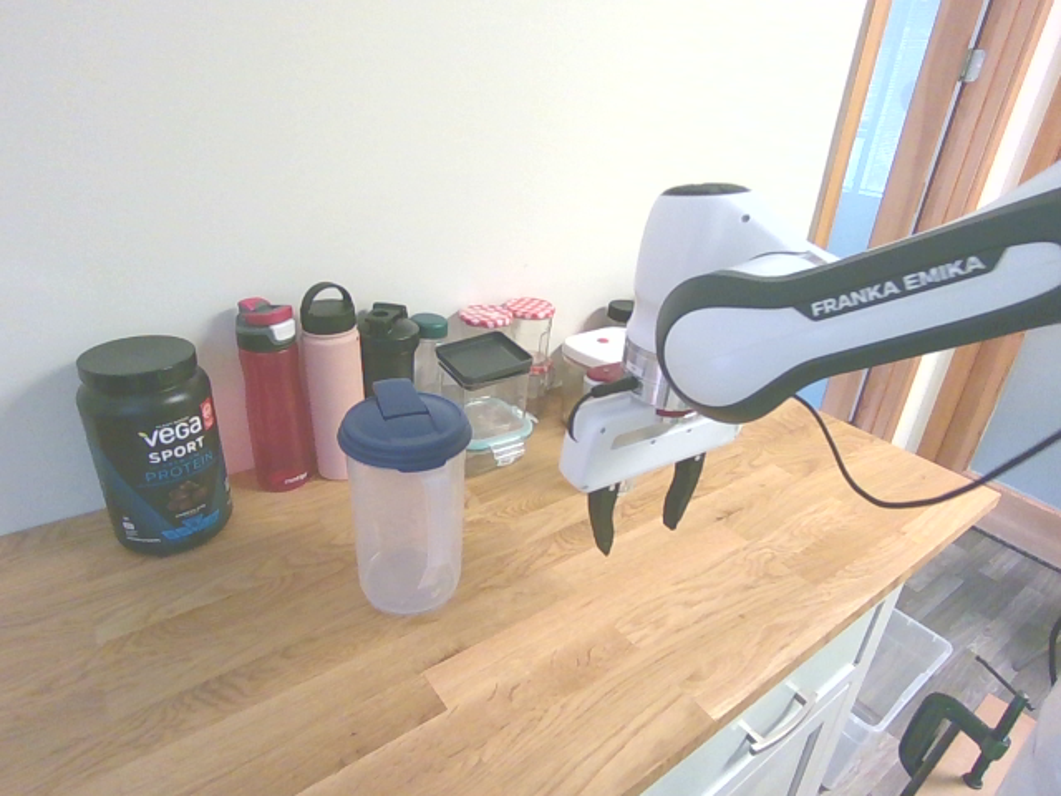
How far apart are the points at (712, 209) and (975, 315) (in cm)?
19.4
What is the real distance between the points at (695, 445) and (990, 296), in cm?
31.3
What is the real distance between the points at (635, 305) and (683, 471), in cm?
19.3
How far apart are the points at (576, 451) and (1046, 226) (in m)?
0.340
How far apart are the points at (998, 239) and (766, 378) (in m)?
0.130
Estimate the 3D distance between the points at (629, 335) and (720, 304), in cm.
15.8
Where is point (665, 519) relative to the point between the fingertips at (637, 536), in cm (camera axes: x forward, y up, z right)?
1.9, 1.3, 3.3
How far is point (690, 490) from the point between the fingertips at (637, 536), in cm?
7.2
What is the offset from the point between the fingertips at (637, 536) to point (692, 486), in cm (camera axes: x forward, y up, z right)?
-0.8, 5.2, 5.4
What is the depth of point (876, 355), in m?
0.355
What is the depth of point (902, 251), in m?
0.338
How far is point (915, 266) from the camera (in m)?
0.333
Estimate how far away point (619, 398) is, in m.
0.548
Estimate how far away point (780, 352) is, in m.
0.377
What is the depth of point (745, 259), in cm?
47.9
